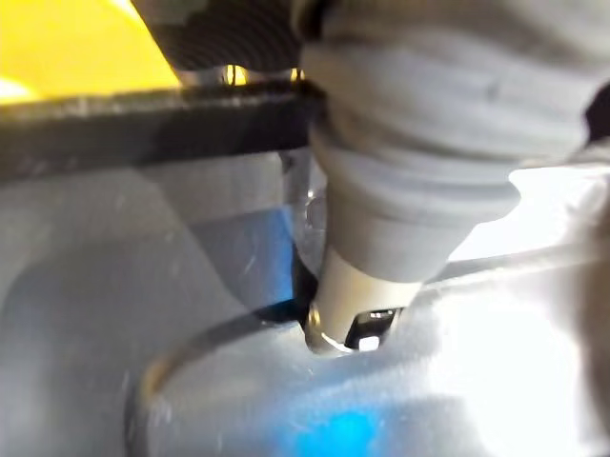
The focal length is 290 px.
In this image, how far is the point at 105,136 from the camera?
97 millimetres

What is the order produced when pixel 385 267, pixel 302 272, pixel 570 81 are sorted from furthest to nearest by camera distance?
pixel 302 272, pixel 385 267, pixel 570 81

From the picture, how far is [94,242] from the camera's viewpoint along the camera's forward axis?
4.38 inches

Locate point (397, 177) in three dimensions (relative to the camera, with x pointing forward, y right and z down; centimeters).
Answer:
(7.0, 2.0, -1.4)

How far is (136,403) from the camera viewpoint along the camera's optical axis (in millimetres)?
134

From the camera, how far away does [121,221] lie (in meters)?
0.111

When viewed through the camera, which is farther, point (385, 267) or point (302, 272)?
point (302, 272)

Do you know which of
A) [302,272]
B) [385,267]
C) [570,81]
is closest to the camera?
[570,81]

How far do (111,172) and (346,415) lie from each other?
0.528ft

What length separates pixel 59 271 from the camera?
11.2 cm

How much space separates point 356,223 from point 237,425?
13.2 cm

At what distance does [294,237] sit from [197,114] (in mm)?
59

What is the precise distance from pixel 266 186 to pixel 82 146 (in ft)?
0.205

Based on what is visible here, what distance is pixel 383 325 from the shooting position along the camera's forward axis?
102 millimetres

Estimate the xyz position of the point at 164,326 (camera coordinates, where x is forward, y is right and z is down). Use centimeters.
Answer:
(12.7, -6.6, 3.9)

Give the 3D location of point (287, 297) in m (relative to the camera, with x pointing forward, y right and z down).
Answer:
(0.134, -0.012, 0.028)

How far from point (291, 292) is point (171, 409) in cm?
8.2

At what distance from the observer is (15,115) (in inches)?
3.46

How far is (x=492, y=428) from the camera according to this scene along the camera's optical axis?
148 mm

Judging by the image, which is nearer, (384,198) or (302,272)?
(384,198)

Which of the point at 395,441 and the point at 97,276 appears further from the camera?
the point at 395,441

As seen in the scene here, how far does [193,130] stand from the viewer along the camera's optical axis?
10.1 cm

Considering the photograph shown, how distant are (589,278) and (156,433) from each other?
0.225 meters
